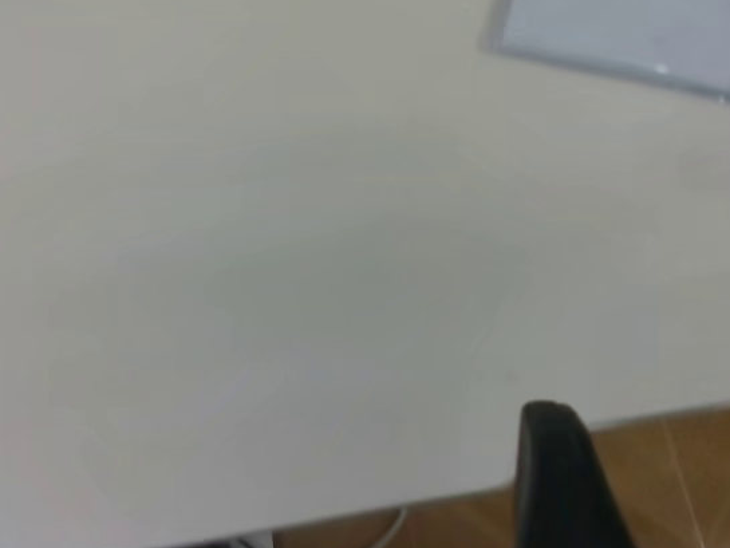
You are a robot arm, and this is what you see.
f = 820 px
Question: In this picture, how far from the camera is the spot at [95, 229]?
(1) 31.1 centimetres
(2) 51.7 centimetres
Answer: (2) 51.7 centimetres

Question: Would you say the spot at [610, 8] is behind the spot at [632, 323], depth-wise, from the camera's view?
(1) No
(2) Yes
Answer: (2) Yes

Question: Depth reading at the spot at [494, 307]?
(1) 48.6 centimetres
(2) 104.2 centimetres
(3) 223.2 centimetres
Answer: (1) 48.6 centimetres

Question: What's the range from the camera to the spot at [643, 256]?
(1) 98.2 centimetres
(2) 49.3 centimetres
Answer: (2) 49.3 centimetres

Question: distance camera the spot at [204, 269]
(1) 50.4 centimetres
(2) 74.5 centimetres
(3) 34.1 centimetres
Answer: (1) 50.4 centimetres

Question: How much distance lies between the spot at [643, 256] and the spot at [494, 307], point to point?
(1) 9.6 centimetres
(2) 43.9 centimetres
(3) 20.5 centimetres
(4) 93.8 centimetres
Answer: (1) 9.6 centimetres

